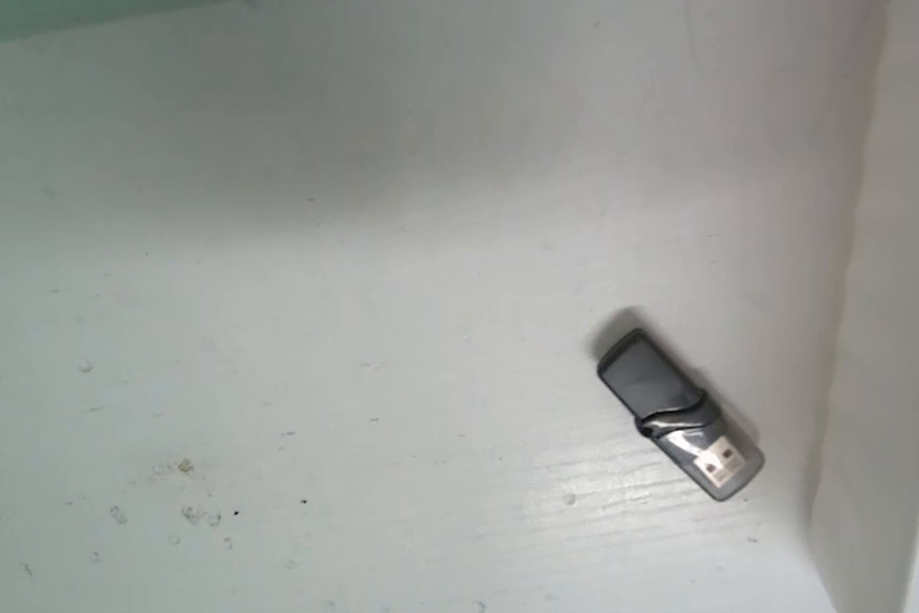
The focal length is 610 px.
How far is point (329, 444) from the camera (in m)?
0.176
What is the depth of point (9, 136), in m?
0.154
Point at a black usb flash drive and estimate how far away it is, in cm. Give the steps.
Location: (678, 416)
Opposite edges: (609, 350), (746, 484)
Apparent span = sqrt((746 - 609)^2 + (484 - 350)^2) = 192 px
Physical span ≈ 5.4 cm
Depth = focal length * physical span / apparent span = 610 * 5.4 / 192 = 17.2 cm
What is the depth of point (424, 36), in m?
0.148
